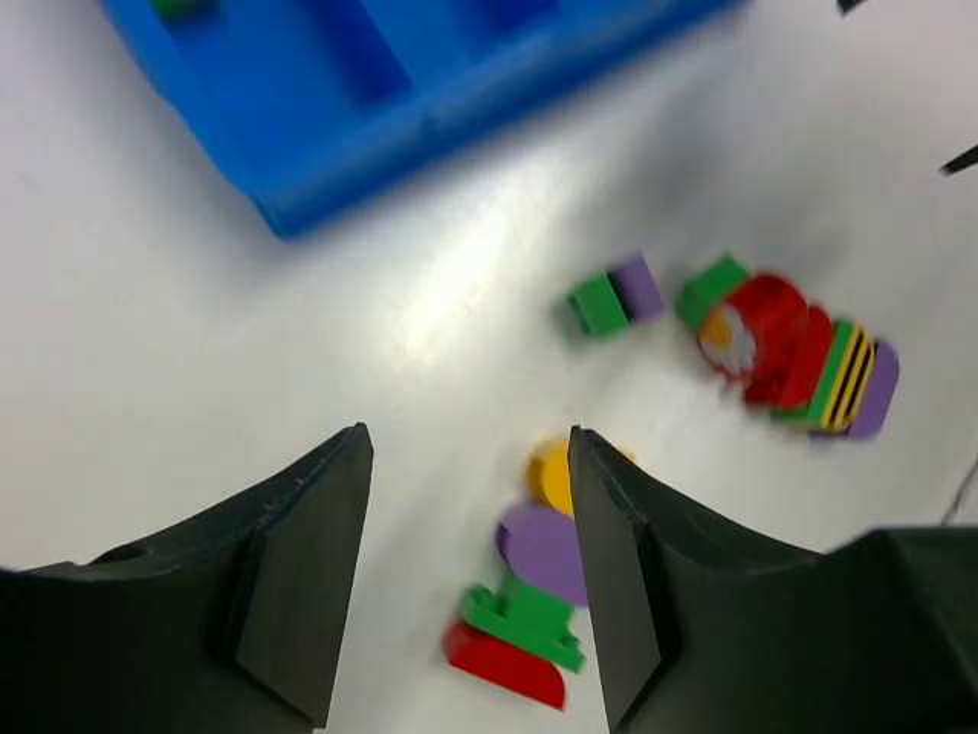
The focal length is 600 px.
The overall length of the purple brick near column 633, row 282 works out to 1.2 inches.
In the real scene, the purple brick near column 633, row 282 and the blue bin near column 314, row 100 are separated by 7.5 inches, point to point.
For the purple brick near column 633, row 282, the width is 0.7 inches.
